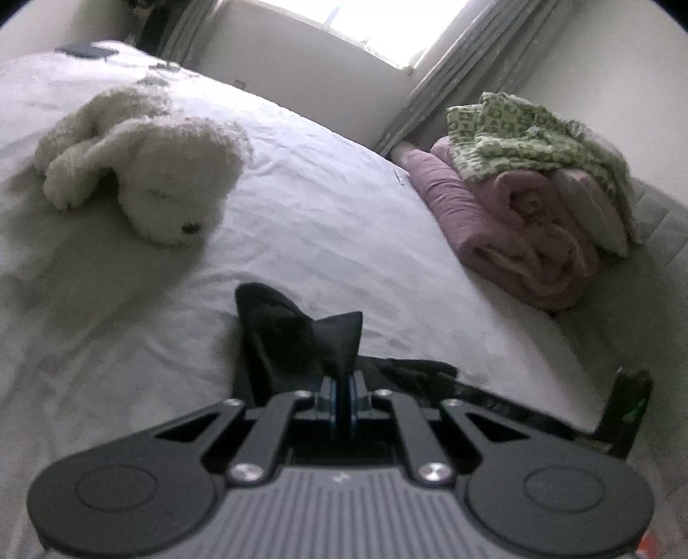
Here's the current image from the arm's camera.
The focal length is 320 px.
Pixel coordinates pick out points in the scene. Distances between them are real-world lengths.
Q1. Distance, point (546, 290) to point (162, 325)?
A1. 0.911 m

Q2. Distance, point (518, 449) to point (505, 110)?
A2. 1.054 m

Q3. Distance, point (448, 268) to point (468, 82)?
A3. 1.731 m

Q4. Give me the depth of point (448, 268).
A4. 0.627 m

